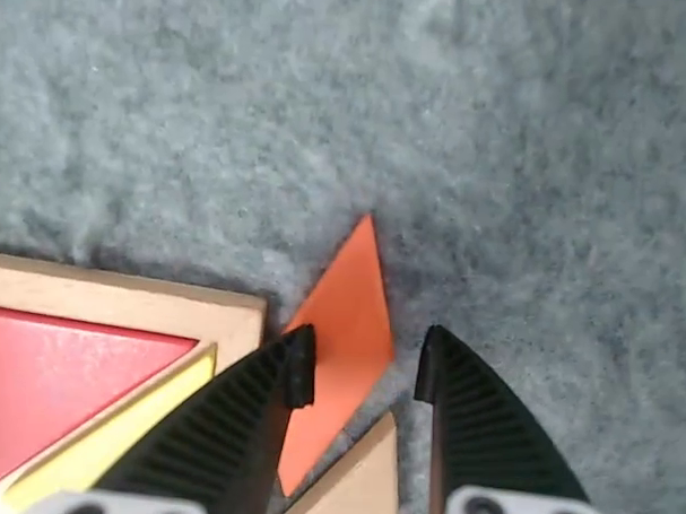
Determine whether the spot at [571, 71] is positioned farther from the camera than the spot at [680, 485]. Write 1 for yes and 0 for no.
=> 0
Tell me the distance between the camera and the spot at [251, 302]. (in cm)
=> 11.8
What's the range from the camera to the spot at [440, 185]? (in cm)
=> 11.5
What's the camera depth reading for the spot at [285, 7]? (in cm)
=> 10.6
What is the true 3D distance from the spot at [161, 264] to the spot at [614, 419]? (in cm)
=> 11.7
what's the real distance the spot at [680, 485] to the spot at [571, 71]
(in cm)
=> 10.9
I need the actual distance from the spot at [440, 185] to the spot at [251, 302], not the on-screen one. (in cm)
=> 5.0
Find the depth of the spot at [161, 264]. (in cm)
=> 12.0
